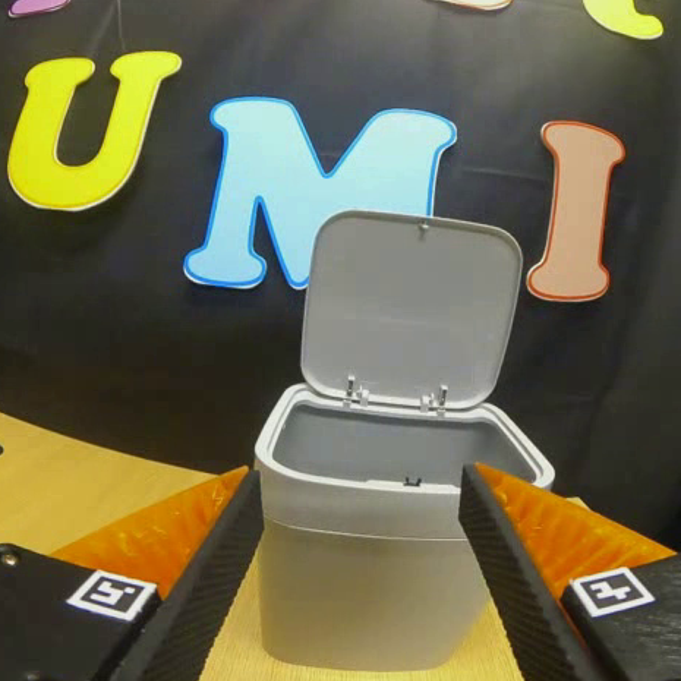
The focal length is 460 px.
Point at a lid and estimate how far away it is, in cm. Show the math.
Position in the image: (410, 299)
Edge pixels: (307, 296), (510, 324)
Size in the image = √((510 − 307)² + (324 − 296)²) = 205 px
Physical size ≈ 19.9 cm
Depth = focal length × physical size / size in the image = 460 × 19.9 / 205 = 44.7 cm
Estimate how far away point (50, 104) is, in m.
0.595
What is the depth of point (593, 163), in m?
0.636
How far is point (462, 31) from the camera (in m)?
0.641
